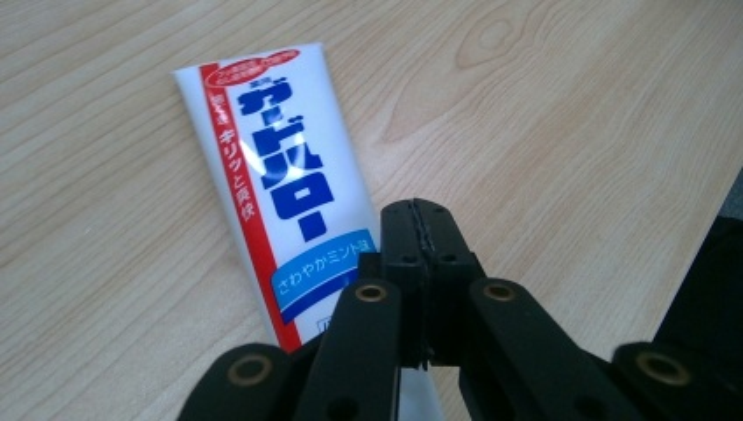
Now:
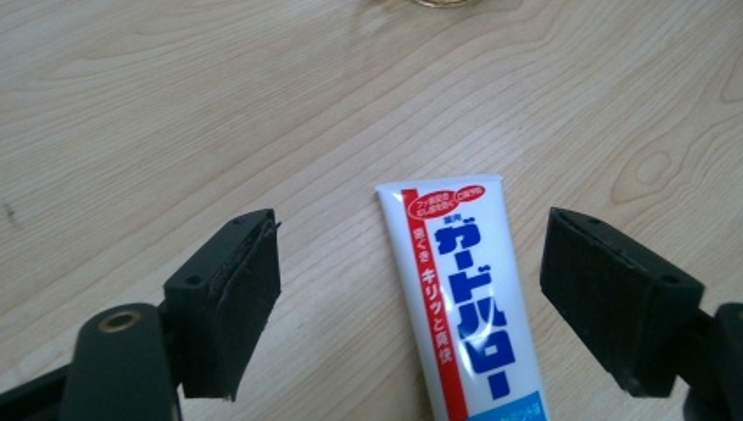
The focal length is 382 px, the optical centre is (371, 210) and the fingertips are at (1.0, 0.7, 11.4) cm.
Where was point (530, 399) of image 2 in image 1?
[354, 235]
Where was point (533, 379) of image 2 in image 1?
[360, 217]
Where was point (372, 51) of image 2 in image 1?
out of view
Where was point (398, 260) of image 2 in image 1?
[196, 133]
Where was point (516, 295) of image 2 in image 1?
[337, 139]
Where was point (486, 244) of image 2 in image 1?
[299, 97]
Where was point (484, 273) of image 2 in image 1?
[296, 123]
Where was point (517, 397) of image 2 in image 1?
[337, 234]
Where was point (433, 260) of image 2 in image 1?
[234, 121]
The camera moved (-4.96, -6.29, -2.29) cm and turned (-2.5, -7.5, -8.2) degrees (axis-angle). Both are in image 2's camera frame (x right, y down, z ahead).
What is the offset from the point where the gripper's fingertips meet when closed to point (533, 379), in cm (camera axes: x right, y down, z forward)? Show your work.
Same point in image 1: (360, 217)
Lens distortion: small
Without the rotation = (360, 217) rotated by (2.5, 7.5, 8.2) degrees = (410, 202)
Parallax in y = 202 − 379 = -177 px
Pixels from centre = 202 − 210 = -8 px
Depth = (focal length × move down − pixels from centre × move ahead) / parallax = (382 × (-6.29) − (-8) × (-2.29)) / (-177) = (-2402.78 − 18.32) / (-177) = -2421.1 / (-177) = 13.7 cm
Right of the camera = (x − centre x) × depth / focal length = (533 − 371) × 13.7 / 382 = 5.8 cm
Down from the camera = (y − centre y) × depth / focal length = (379 − 210) × 13.7 / 382 = 6.1 cm
Offset = (right, down, depth) − fingertips = (5.8, 6.1, 13.7) − (1.0, 0.7, 11.4) = (4.8, 5.4, 2.3) cm
Is that point where the fingertips would close? no
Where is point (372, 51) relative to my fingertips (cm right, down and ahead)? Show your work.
Same point in image 1: out of view, so can't triangulate
Depth by eye ≈ 21.4 cm
Right of the camera = (x − centre x) × depth / focal length = (372 − 371) × 21.4 / 382 = 0.1 cm
Down from the camera = (y − centre y) × depth / focal length = (51 − 210) × 21.4 / 382 = -8.9 cm
Offset = (right, down, depth) − fingertips = (0.1, -8.9, 21.4) − (1.0, 0.7, 11.4) = (-0.9, -9.6, 10.0) cm
Is that point where the fingertips would close? no
